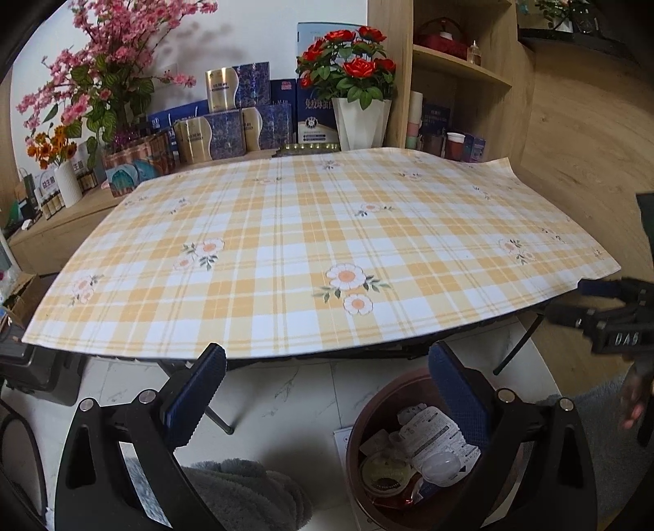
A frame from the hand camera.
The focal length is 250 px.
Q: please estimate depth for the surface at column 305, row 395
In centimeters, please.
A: 62.7 cm
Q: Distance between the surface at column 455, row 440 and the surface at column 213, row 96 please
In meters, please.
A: 1.070 m
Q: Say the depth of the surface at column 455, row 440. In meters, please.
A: 0.286 m
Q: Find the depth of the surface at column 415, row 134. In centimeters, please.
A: 66.5 cm
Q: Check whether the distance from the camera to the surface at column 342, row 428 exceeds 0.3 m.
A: Yes
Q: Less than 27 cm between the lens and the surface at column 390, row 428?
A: No
